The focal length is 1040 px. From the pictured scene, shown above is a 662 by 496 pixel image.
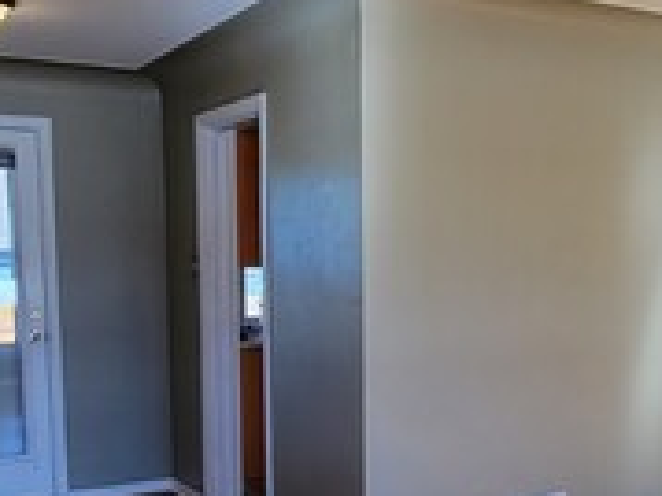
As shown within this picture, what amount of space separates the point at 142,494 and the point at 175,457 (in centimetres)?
27

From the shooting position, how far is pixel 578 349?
4.33m

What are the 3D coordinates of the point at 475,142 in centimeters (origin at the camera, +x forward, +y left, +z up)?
(407, -57, 40)

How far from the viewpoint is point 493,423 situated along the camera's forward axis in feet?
13.6

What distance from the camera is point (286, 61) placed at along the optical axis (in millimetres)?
4381

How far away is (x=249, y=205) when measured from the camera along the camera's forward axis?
19.2ft

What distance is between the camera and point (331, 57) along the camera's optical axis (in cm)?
403

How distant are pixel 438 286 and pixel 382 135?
2.01ft

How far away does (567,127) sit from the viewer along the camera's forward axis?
428 centimetres

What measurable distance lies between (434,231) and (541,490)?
121 cm

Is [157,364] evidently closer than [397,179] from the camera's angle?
No

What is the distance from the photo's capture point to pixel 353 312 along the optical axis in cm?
393

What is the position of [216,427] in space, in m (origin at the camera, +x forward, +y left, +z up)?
(5.39, 0.58, -0.94)

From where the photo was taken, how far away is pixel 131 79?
583 cm

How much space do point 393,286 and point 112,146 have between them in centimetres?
245

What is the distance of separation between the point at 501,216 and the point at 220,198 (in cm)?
171

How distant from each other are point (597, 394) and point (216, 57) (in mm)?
2350

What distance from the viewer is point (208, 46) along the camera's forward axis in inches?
200

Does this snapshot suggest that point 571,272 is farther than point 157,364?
No

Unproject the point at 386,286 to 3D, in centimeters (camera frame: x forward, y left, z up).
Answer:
(389, -22, -15)
